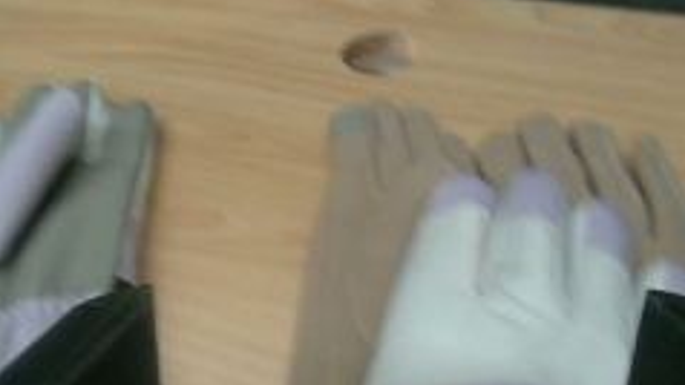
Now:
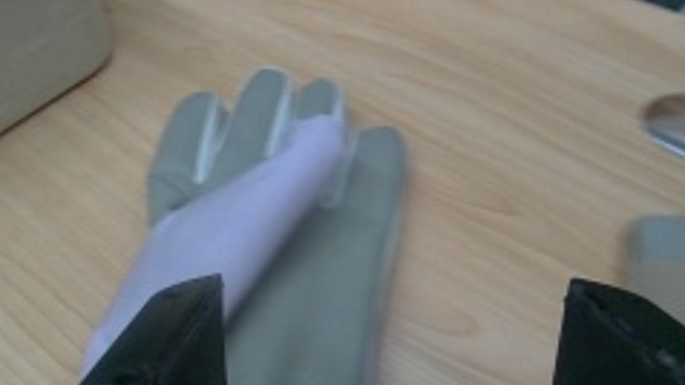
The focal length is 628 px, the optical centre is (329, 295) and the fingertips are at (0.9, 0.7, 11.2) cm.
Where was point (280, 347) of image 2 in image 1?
[53, 255]
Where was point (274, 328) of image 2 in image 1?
[48, 245]
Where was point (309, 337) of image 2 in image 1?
[75, 244]
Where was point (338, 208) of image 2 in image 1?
[100, 162]
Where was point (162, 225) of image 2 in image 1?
out of view
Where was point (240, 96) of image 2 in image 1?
[15, 106]
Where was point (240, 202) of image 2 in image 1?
[2, 160]
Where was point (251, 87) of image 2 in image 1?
[23, 97]
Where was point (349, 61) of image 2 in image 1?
[114, 70]
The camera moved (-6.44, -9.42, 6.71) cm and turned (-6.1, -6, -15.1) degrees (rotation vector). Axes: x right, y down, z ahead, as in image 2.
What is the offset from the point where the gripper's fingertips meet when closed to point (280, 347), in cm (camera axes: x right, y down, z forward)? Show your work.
In image 1: (53, 255)
Lens distortion: small
With the camera's turn undone = (53, 255) rotated by (6.1, 6, 15.1) degrees = (151, 130)
Disparity in y = 130 - 347 = -217 px
Pixels from centre = 130 - 295 = -165 px
Depth = (focal length * move down - pixels from centre * move ahead) / disparity = (628 * (-9.42) - (-165) * 6.71) / (-217) = (-5915.76 - (-1107.15)) / (-217) = -4808.61 / (-217) = 22.2 cm
Right of the camera = (x - centre x) * depth / focal length = (280 - 329) * 22.2 / 628 = -1.7 cm
Down from the camera = (y - centre y) * depth / focal length = (347 - 295) * 22.2 / 628 = 1.8 cm
From the fingertips = (right, down, depth) - fingertips = (-1.7, 1.8, 22.2) - (0.9, 0.7, 11.2) = (-2.6, 1.1, 11.0) cm
Is that point where the fingertips would close? no
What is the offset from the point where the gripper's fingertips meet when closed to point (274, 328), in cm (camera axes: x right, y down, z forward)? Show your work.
In image 1: (48, 245)
Lens distortion: small
With the camera's turn undone = (48, 245) rotated by (6.1, 6, 15.1) degrees = (149, 119)
Disparity in y = 119 - 328 = -209 px
Pixels from centre = 119 - 295 = -176 px
Depth = (focal length * move down - pixels from centre * move ahead) / disparity = (628 * (-9.42) - (-176) * 6.71) / (-209) = (-5915.76 - (-1180.96)) / (-209) = -4734.8 / (-209) = 22.7 cm
Right of the camera = (x - centre x) * depth / focal length = (274 - 329) * 22.7 / 628 = -2.0 cm
Down from the camera = (y - centre y) * depth / focal length = (328 - 295) * 22.7 / 628 = 1.2 cm
From the fingertips = (right, down, depth) - fingertips = (-2.0, 1.2, 22.7) - (0.9, 0.7, 11.2) = (-2.9, 0.5, 11.5) cm
Is that point where the fingertips would close? no
